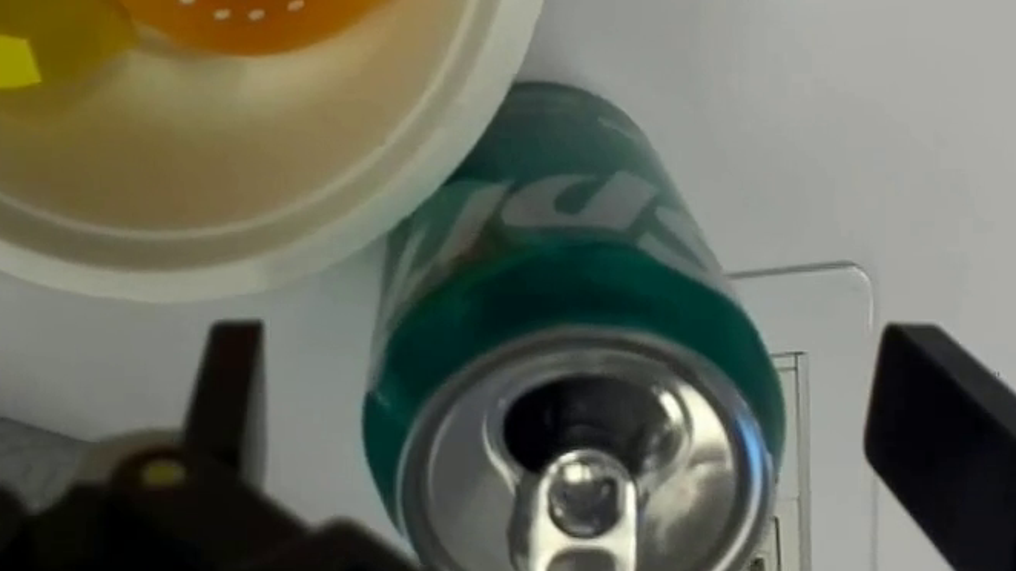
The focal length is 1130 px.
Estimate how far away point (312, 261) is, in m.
0.211
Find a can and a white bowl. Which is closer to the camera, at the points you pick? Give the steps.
Can: at (573, 392), depth ≈ 15.7 cm
White bowl: at (171, 181), depth ≈ 23.2 cm
Comparison: 15.7 < 23.2
Closer to the camera: can
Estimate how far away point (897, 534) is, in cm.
30.4
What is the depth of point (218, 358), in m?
0.141
